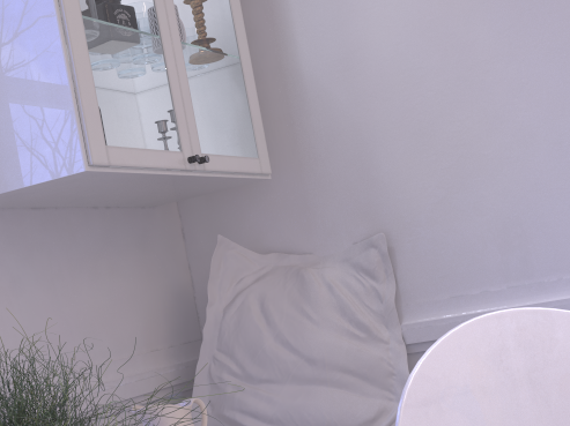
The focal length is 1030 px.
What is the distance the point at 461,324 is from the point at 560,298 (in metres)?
1.34

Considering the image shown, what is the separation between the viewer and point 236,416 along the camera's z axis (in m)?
2.67

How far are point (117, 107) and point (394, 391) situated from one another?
3.54ft

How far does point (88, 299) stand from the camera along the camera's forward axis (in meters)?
2.64

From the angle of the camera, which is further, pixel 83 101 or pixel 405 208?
pixel 405 208

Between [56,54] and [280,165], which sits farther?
[280,165]

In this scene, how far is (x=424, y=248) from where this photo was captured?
2765 millimetres

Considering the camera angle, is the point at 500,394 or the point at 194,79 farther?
the point at 194,79

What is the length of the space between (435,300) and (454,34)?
0.71 metres

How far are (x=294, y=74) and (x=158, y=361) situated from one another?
89cm

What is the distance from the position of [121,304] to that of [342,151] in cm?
74

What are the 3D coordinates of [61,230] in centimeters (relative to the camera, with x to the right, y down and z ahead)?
(-56, 5, 260)

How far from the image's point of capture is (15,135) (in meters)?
2.17

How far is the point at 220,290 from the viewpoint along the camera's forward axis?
9.33ft

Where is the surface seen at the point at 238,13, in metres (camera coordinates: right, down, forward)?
(-0.12, -0.54, 2.84)

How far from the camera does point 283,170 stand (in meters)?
2.95

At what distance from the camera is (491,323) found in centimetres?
136

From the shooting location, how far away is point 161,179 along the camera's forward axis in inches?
95.7

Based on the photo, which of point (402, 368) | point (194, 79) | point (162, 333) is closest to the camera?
point (194, 79)

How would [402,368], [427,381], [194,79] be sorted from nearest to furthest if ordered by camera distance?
[427,381] < [194,79] < [402,368]

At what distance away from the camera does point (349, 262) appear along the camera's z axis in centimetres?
285

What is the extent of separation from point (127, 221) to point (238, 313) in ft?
1.33

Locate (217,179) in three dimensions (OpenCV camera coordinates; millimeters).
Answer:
(-170, -84, 2628)
